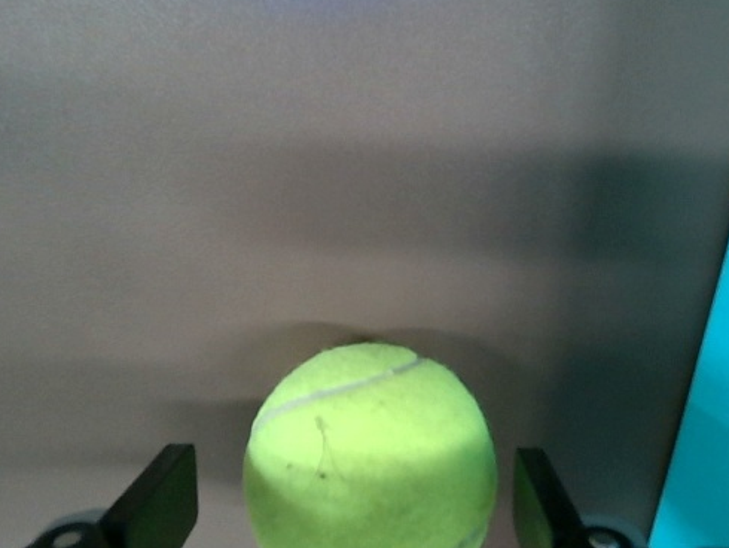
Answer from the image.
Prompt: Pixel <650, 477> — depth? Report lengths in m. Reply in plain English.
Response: Approximately 0.204 m.

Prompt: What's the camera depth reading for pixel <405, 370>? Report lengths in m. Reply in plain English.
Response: Somewhere near 0.147 m.

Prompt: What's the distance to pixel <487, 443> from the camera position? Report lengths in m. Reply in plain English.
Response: I'd estimate 0.145 m.

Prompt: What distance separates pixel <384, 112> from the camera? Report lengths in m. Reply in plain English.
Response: Roughly 0.155 m.

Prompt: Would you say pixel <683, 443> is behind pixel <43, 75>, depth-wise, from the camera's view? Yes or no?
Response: yes

